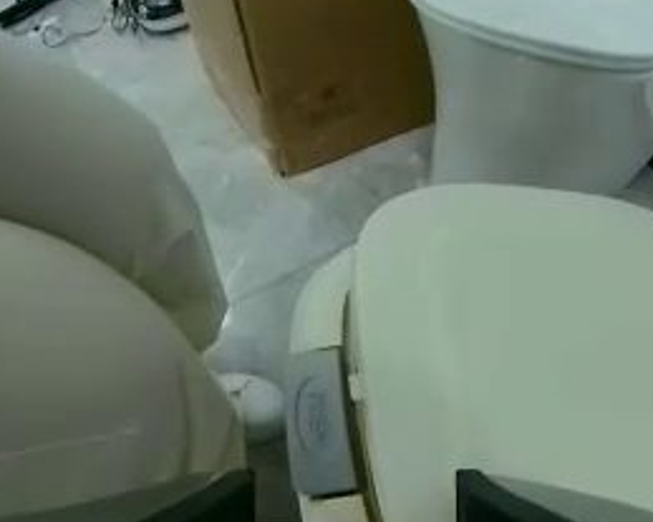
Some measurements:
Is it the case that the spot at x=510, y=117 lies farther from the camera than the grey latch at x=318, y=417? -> Yes.
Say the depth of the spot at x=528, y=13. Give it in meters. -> The depth is 0.346 meters.
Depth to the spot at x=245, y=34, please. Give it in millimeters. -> 556 millimeters, roughly.
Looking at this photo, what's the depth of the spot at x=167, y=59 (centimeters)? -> The spot at x=167, y=59 sits about 123.3 centimeters away.
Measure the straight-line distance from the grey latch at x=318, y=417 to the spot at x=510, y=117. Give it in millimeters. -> They're about 430 millimeters apart.
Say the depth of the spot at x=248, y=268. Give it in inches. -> It's about 26.9 inches away.
